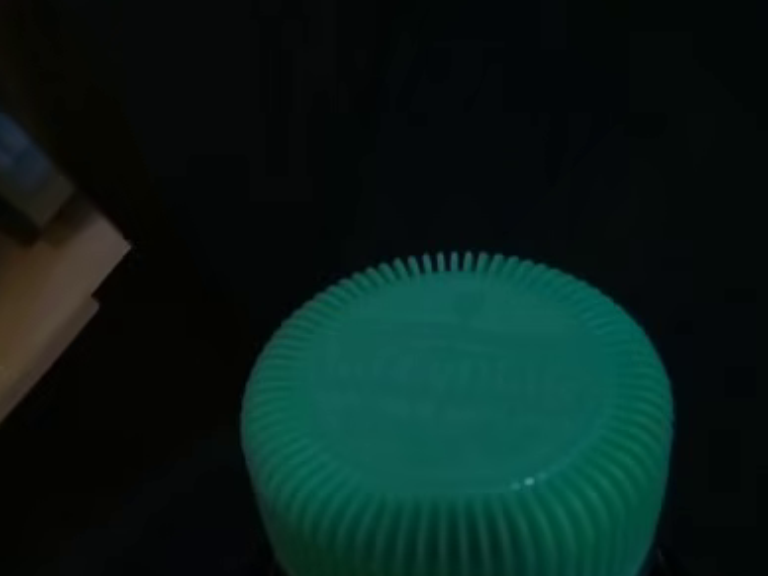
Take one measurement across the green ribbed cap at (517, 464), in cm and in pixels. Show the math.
Real size ≈ 3.6 cm
Opposite edges: (248, 464), (666, 464)
Apparent size = 666 − 248 = 418 px
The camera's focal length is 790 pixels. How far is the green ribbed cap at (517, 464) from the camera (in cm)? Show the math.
Distance = focal length × real size ÷ apparent size = 790 × 3.6 ÷ 418 = 6.8 cm
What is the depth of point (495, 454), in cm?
6.2
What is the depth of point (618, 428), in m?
0.065
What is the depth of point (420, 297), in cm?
7.5
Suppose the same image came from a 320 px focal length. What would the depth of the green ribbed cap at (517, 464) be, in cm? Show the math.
Distance = focal length × real size ÷ apparent size = 320 × 3.6 ÷ 418 = 2.8 cm
